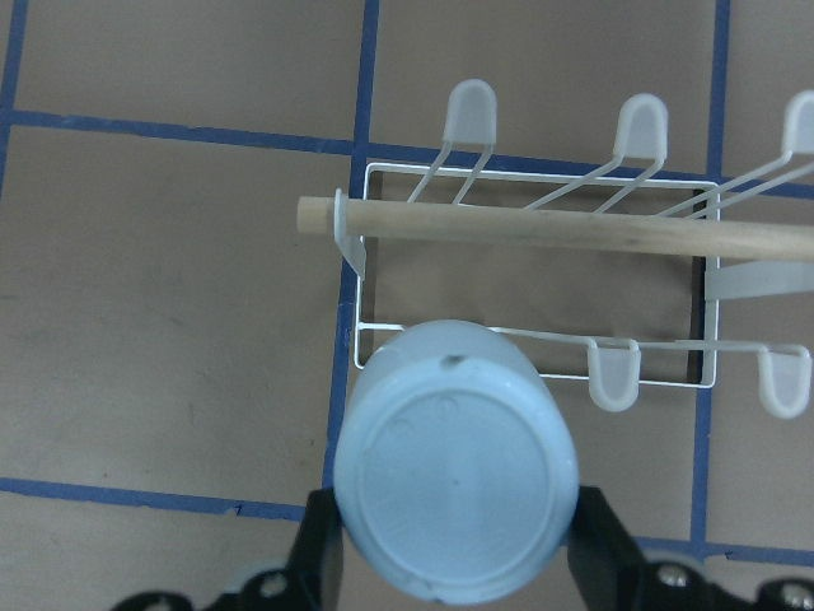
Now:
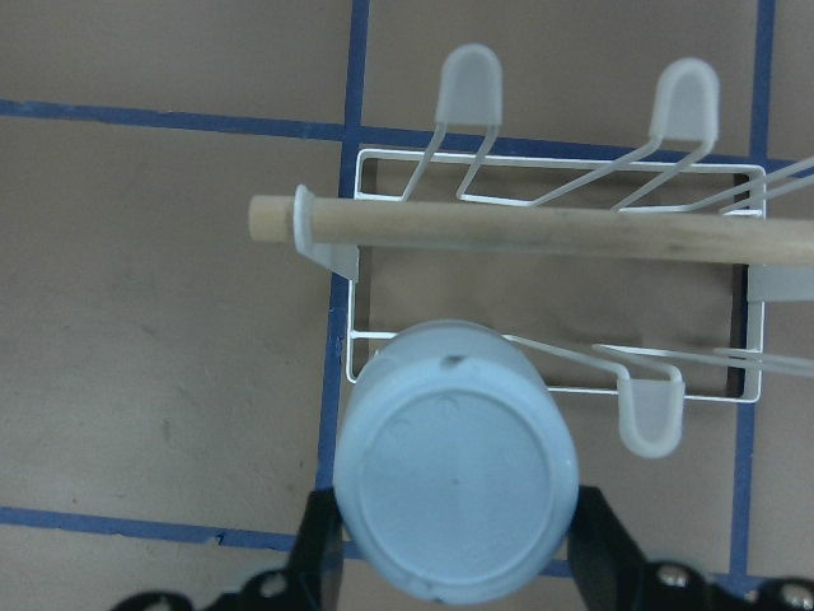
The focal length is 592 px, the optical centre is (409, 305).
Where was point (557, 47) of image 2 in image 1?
[541, 77]
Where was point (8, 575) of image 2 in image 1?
[41, 544]
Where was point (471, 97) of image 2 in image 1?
[472, 122]
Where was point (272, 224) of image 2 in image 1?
[316, 219]
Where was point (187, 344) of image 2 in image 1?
[211, 334]
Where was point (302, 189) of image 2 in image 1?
[339, 191]
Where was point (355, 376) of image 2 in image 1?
[362, 363]
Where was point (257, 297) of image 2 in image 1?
[274, 292]
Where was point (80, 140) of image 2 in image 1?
[117, 151]
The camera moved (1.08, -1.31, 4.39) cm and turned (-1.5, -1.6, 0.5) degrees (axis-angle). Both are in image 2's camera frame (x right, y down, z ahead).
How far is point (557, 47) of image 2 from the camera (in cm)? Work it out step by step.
Same point in image 1: (541, 77)
Lens distortion: small
With the camera's turn undone = (541, 77) rotated by (1.5, 1.6, -0.5) degrees = (558, 56)
Disparity in y = 56 - 47 = 9 px, too small to triangulate
Depth by eye ≈ 34.1 cm
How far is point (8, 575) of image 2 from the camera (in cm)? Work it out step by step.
Same point in image 1: (41, 544)
Lens distortion: small
With the camera's turn undone = (41, 544) rotated by (1.5, 1.6, -0.5) degrees = (69, 525)
Disparity in x = 69 - 8 = 61 px
Pixels from centre = 69 - 409 = -340 px
Depth = (focal length · move right - pixels from centre · move ahead) / disparity = (592 · 1.08 - (-340) · 4.39) / 61 = (639.36 - (-1492.6)) / 61 = 2131.96 / 61 = 35.0 cm
